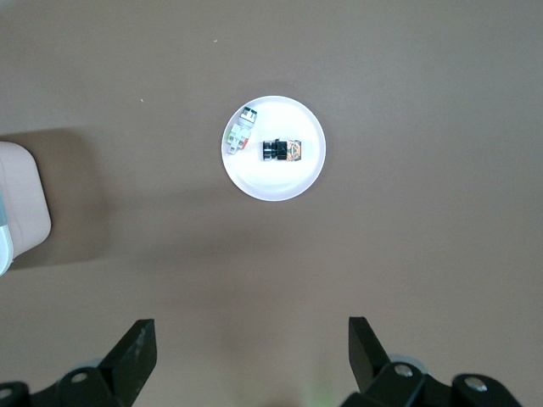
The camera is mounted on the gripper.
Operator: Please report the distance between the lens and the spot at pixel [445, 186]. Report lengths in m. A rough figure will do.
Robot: 0.60 meters.
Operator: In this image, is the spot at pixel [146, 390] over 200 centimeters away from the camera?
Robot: No.
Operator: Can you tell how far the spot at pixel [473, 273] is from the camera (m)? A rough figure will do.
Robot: 0.63 meters.
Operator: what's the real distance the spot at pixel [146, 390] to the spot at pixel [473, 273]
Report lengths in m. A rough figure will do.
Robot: 0.72 meters.
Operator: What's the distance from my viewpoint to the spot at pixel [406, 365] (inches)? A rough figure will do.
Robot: 4 inches.
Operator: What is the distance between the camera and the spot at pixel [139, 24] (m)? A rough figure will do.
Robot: 0.56 meters.
